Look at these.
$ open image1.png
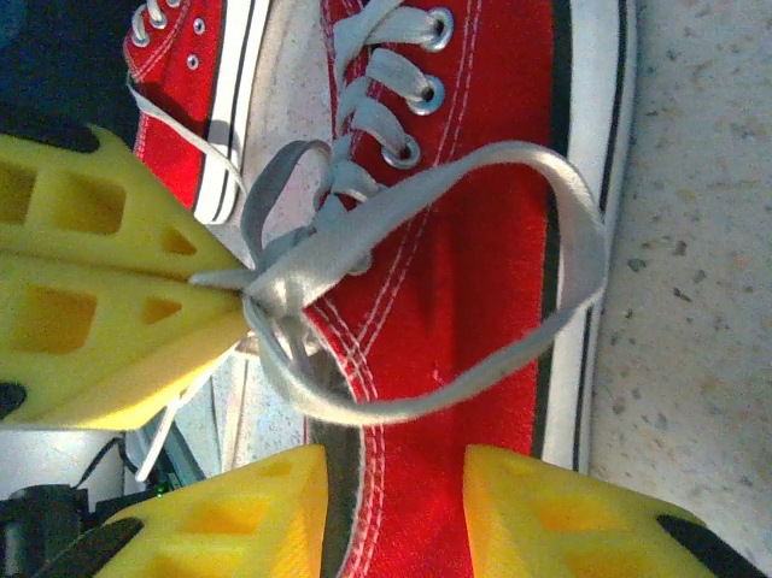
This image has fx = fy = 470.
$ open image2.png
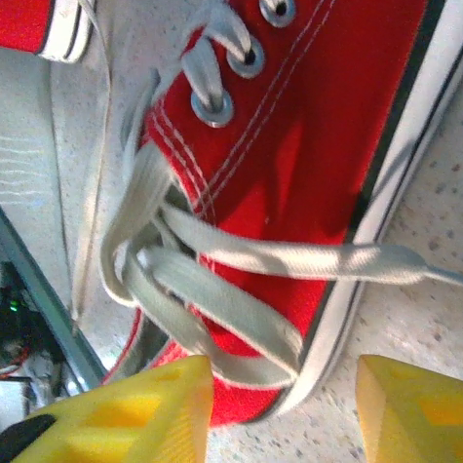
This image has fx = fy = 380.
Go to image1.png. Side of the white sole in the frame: left.
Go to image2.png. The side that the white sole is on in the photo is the left.
